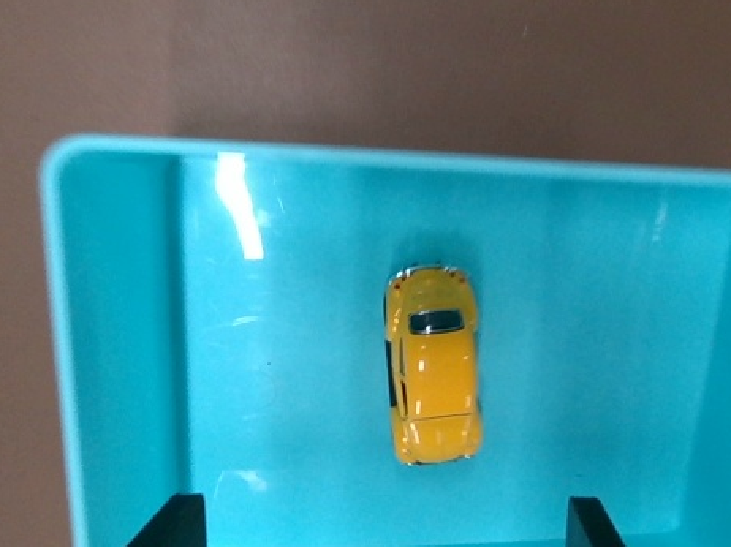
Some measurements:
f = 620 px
Would you need to add to the teal bin located at <684, 340>'s x-coordinate to reach the centre's x?
[A] yes [B] no
B

Would the horizontal pixel coordinate of the centre be smaller than that of the teal bin located at <684, 340>?
[A] no [B] yes
B

